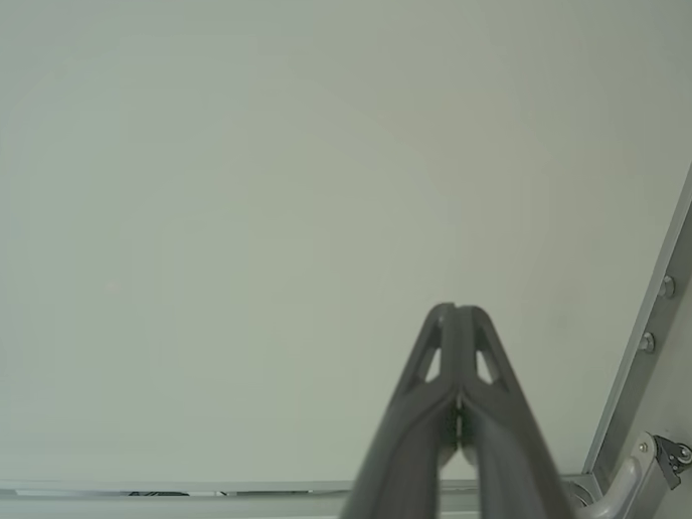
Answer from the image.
Give me the depth of the point at (x=625, y=85).
about 55.2 centimetres
Which one is closer up, the point at (x=145, y=364) or the point at (x=74, y=211)?
the point at (x=74, y=211)
If I drew a straight line from the point at (x=205, y=515) to the point at (x=145, y=364), how long would it be?
about 28.0 centimetres
Now find how far the point at (x=248, y=357) is from the point at (x=639, y=449).
about 60.9 centimetres
Kindly provide the distance between the point at (x=74, y=211) and the point at (x=13, y=172).
about 7.5 centimetres
Say the depth of the point at (x=205, y=515).
about 84.0 centimetres
